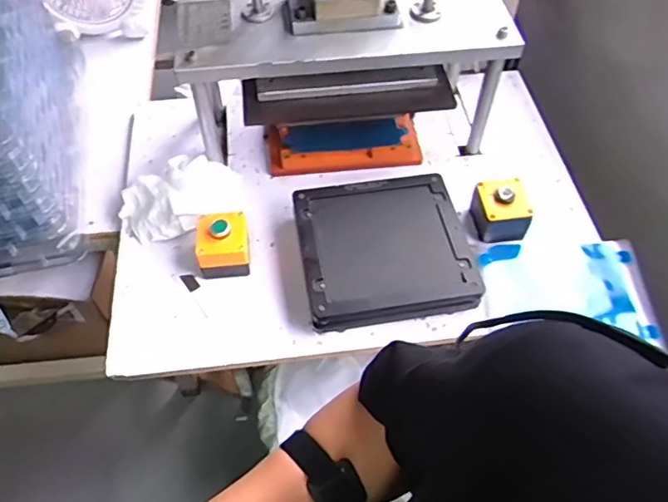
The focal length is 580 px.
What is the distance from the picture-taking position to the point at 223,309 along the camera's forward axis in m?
0.827

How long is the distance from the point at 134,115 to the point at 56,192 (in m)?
0.246

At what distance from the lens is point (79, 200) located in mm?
919

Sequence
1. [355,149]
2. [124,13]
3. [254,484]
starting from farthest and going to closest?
[124,13] → [355,149] → [254,484]

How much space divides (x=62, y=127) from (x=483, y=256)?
0.717 m

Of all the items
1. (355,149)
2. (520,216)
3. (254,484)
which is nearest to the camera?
(254,484)

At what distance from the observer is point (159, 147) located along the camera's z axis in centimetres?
101.0

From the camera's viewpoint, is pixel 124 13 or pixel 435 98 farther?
pixel 124 13

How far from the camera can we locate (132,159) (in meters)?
0.994

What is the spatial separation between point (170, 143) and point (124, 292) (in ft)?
0.992

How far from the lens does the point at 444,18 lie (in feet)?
2.879

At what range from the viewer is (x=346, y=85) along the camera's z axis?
2.899 feet

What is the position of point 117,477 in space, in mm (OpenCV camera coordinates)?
(-513, 537, 1383)

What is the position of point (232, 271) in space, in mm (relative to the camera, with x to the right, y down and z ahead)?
(-150, 30, 858)

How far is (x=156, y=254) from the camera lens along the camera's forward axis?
0.880m

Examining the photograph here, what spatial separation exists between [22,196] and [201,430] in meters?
0.793

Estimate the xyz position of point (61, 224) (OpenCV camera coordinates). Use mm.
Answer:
(-408, -39, 875)

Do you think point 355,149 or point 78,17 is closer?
point 355,149

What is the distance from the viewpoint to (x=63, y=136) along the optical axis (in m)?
0.963

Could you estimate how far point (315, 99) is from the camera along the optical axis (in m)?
0.892

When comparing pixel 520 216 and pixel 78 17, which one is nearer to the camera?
pixel 520 216

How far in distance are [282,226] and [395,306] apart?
0.797 feet

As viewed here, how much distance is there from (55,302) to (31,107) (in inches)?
20.29
